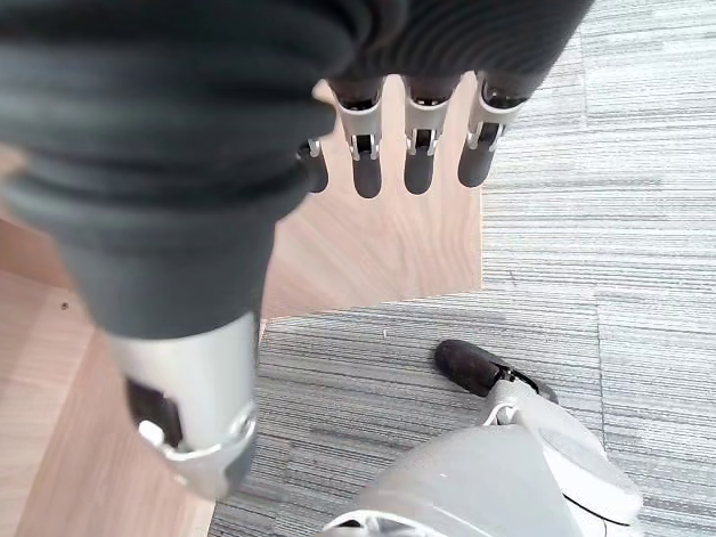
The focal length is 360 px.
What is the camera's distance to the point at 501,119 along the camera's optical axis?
13.3 cm

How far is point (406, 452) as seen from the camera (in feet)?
1.803

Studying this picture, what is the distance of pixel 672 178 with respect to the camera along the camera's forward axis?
0.621 meters

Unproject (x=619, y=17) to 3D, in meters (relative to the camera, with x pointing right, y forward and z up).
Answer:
(0.540, 0.786, 0.518)

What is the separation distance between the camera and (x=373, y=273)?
0.529 metres

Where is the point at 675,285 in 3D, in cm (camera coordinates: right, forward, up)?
(47.6, 56.0, -2.7)

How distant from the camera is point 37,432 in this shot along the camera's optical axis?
0.427 meters

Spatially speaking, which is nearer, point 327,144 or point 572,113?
point 327,144

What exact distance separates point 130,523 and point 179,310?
0.598 meters

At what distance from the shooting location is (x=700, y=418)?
49.0cm

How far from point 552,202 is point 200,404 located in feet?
2.318

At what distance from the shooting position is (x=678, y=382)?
0.511 m

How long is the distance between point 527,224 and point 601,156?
178 millimetres

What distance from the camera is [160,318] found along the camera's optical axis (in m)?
0.063

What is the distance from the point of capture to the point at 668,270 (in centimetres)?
57.0

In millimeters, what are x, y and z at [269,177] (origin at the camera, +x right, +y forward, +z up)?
(-15, 61, 15)

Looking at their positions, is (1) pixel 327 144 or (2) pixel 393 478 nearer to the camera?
(2) pixel 393 478

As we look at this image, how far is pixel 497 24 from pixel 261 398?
2.192 ft

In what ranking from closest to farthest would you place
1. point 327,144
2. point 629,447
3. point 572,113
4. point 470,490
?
point 470,490
point 327,144
point 629,447
point 572,113

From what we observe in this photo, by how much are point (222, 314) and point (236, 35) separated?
45 mm

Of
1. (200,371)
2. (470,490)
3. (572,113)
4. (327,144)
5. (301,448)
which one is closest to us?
(200,371)

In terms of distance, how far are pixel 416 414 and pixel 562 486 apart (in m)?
0.340
